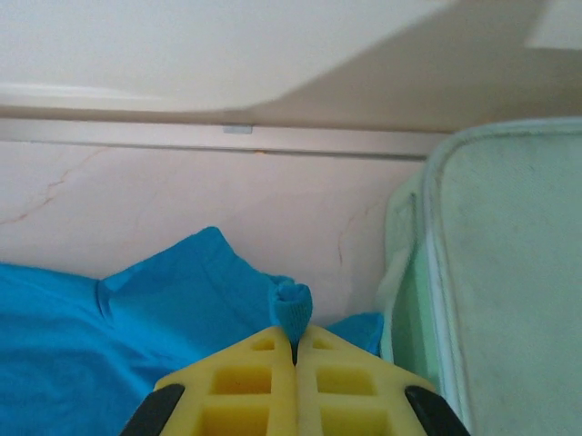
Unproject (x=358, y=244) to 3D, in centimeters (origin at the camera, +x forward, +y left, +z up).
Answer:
(26.2, -5.1, -2.0)

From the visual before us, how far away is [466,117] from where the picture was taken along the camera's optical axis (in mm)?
281

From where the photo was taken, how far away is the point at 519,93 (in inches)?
9.92

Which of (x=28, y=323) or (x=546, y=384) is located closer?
(x=546, y=384)

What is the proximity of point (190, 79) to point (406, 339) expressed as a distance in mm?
218

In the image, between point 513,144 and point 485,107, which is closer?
point 513,144

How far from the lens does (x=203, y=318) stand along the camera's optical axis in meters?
0.223

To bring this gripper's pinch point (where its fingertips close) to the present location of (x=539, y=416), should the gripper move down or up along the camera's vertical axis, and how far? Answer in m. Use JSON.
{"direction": "down", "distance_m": 0.054}

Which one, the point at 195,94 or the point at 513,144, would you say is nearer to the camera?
the point at 513,144

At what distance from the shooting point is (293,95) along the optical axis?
0.861 ft

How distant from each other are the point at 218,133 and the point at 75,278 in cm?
14.6

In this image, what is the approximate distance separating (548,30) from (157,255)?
0.275m

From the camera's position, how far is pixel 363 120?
0.290 meters

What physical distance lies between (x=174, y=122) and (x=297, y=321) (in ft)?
0.839

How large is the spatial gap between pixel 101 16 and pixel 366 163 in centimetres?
19.8

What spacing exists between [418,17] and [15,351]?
1.031 ft

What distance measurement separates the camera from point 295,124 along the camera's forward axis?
0.296 meters

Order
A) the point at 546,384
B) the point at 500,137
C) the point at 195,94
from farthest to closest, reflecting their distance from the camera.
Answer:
the point at 195,94, the point at 500,137, the point at 546,384

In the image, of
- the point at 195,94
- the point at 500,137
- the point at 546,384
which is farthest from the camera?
the point at 195,94

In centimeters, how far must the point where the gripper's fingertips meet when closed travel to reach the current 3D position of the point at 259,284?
14.8

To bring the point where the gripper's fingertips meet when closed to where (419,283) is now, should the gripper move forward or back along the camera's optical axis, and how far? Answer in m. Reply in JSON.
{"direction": "forward", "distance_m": 0.093}

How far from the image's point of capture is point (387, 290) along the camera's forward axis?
0.218m

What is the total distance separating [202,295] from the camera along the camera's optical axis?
9.22 inches

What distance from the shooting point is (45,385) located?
0.718ft

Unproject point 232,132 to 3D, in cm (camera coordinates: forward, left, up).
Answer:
(28.6, 4.6, 6.9)

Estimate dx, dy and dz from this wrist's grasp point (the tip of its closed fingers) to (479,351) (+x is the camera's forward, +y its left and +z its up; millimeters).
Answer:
(66, -85, -27)

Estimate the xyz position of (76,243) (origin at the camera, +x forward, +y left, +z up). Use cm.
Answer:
(25.2, 15.1, -1.8)
